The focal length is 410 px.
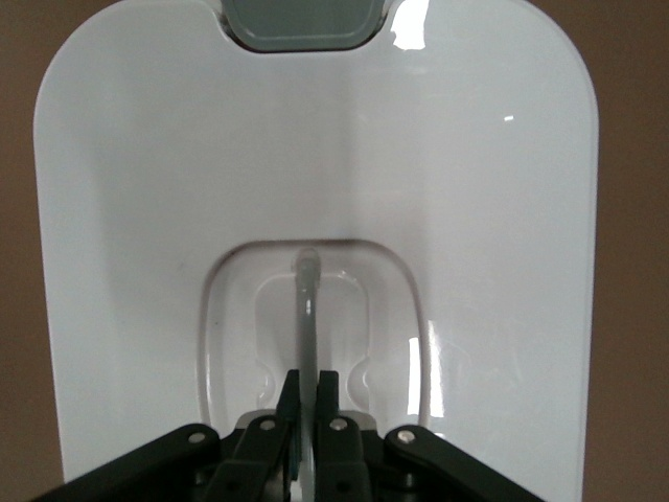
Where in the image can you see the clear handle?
(306, 303)

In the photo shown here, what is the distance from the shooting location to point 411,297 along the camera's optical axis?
175 millimetres

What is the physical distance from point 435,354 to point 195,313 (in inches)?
4.24

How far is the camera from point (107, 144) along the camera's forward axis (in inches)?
6.86

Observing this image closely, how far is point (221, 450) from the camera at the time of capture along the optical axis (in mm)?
112

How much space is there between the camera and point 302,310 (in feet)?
0.56

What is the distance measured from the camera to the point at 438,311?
0.17 meters

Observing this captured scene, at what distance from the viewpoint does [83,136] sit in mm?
174

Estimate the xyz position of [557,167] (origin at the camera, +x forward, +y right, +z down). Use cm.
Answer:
(16.7, 9.1, -3.6)

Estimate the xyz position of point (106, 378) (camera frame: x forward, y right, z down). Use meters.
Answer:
(0.186, -0.107, 0.057)

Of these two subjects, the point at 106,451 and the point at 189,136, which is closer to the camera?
the point at 189,136

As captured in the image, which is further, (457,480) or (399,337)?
(399,337)

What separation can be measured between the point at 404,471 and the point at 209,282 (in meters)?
0.11

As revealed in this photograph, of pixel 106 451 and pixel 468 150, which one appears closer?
pixel 468 150

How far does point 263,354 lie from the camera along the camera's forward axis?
18.0 centimetres

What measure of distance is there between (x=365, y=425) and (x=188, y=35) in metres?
0.17

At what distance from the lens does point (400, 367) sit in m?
0.18

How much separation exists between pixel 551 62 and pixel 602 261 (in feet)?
0.35
